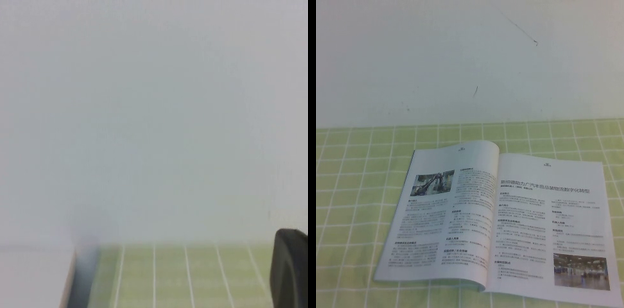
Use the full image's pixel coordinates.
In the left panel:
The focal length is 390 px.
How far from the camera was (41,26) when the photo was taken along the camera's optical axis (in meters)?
0.531

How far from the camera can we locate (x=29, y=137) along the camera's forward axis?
580 millimetres

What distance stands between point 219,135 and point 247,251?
0.194 meters

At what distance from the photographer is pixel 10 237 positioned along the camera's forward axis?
0.629 metres

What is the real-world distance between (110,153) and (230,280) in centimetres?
25.4

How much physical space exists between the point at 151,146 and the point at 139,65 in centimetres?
12.2

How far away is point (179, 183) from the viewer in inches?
23.88

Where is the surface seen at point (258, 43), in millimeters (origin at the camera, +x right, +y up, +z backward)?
(145, 153, -543)

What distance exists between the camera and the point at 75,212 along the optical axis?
0.618 m

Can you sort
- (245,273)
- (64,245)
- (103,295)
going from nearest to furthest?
(103,295)
(245,273)
(64,245)

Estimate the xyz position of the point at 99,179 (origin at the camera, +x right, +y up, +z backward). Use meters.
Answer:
(-0.086, -0.040, -0.602)

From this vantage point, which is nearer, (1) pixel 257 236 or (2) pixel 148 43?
(2) pixel 148 43

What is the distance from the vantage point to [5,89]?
21.94 inches

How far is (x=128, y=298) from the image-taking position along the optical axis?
0.511 metres

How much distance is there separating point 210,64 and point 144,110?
0.376 feet

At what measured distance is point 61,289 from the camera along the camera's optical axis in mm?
536

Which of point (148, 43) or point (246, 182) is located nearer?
point (148, 43)

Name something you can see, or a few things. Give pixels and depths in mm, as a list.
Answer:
- green-and-white checked tablecloth (172, 273): 564 mm
- plain white wall (153, 115): 573 mm
